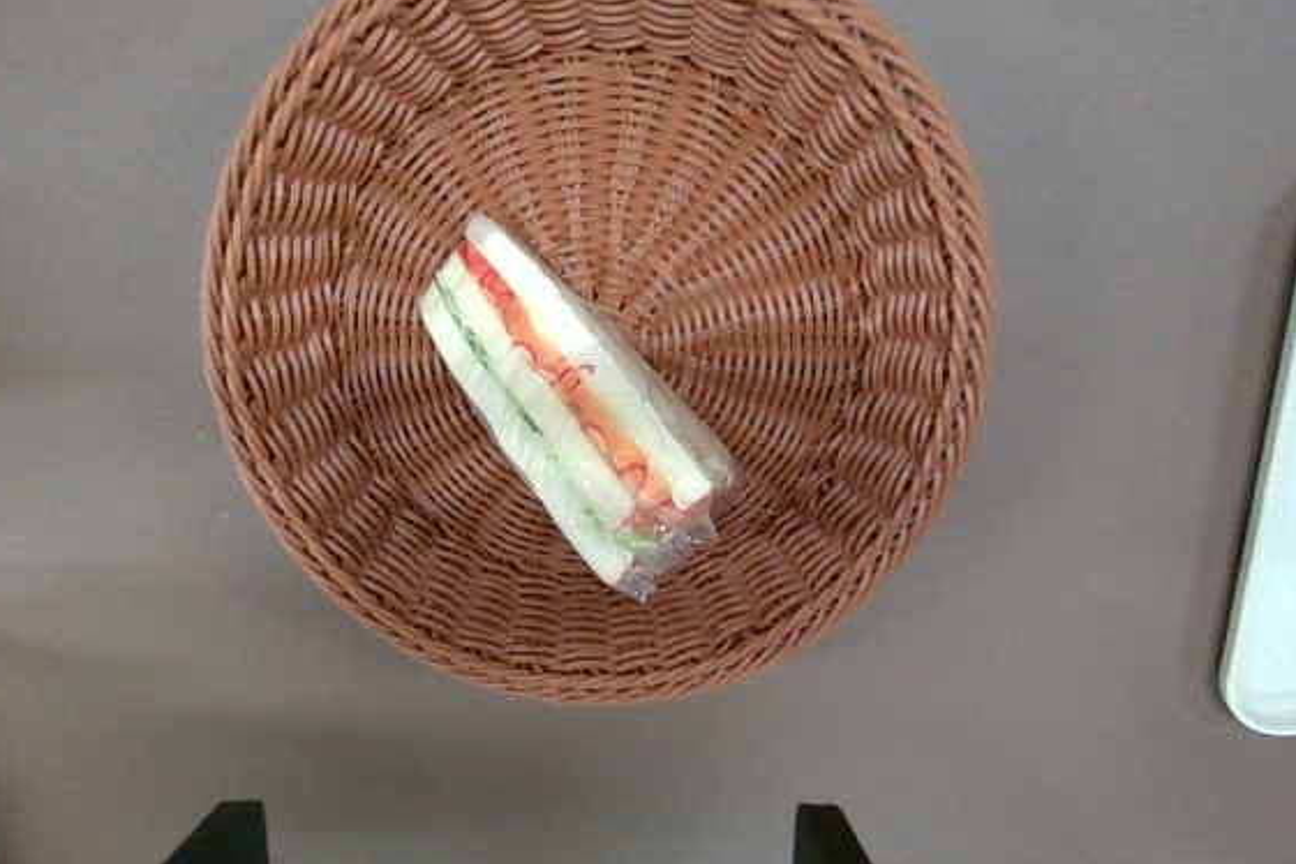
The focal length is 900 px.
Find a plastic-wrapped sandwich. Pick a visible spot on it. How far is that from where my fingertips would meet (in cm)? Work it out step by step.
Where the fingertips would meet: pixel (537, 816), depth: about 16.3 cm
Plastic-wrapped sandwich: pixel (627, 470), depth: about 28.4 cm
Forward = object depth - fingertip depth = 28.4 - 16.3 = 12.1 cm
Right of the fingertips: about 1.9 cm
Down from the fingertips: about -7.1 cm
Total distance = sqrt(forward^2 + right^2 + down^2) = sqrt(12.1^2 + 1.9^2 + (-7.1)^2) = 14.2 cm
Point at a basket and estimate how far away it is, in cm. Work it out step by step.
Location: (714, 142)
Opposite edges: (204, 332), (989, 332)
Size in the image = 989 - 204 = 785 px
Real size: about 28.8 cm
Distance from the camera = focal length * real size / size in the image = 900 * 28.8 / 785 = 33.0 cm
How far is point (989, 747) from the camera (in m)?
0.45
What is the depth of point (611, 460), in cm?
28.6
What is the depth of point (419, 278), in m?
0.36
